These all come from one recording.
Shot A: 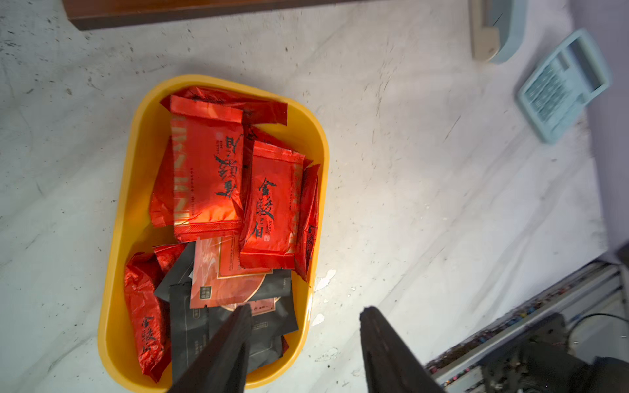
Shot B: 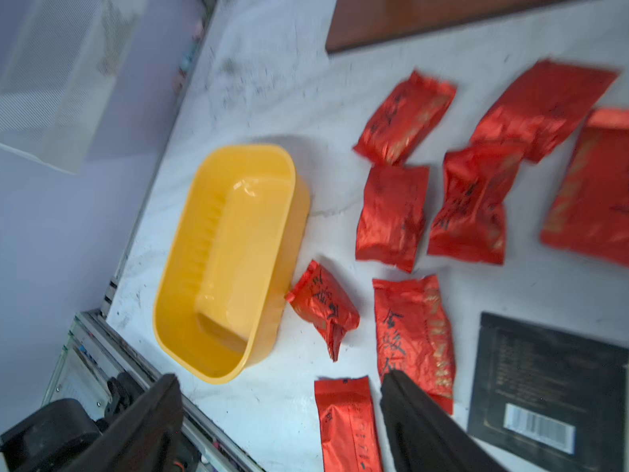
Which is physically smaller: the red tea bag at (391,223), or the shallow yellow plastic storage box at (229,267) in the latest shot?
The red tea bag.
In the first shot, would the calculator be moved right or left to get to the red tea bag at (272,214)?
Left.
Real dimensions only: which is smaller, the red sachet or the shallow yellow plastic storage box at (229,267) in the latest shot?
The red sachet.
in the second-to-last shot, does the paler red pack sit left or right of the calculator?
Left.
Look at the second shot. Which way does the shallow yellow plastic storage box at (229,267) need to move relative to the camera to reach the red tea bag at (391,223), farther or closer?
Closer.
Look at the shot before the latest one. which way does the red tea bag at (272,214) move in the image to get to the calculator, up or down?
Up.
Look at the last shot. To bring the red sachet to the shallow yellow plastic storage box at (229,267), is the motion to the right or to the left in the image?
Left.
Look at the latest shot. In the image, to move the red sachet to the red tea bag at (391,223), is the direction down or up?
Down.
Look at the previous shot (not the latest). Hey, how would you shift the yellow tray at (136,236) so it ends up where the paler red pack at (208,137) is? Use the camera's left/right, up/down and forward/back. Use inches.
Right: 2 inches, up: 3 inches and back: 0 inches.
